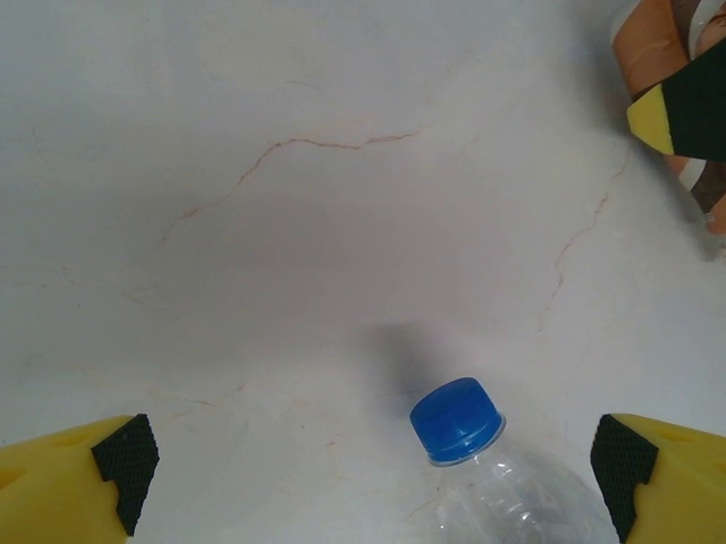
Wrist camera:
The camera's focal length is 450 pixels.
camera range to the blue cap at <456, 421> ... 6.0 inches
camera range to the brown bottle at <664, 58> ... 9.1 inches
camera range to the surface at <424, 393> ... 7.6 inches
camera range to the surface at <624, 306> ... 9.6 inches
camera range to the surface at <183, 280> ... 6.7 inches
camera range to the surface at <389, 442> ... 7.2 inches
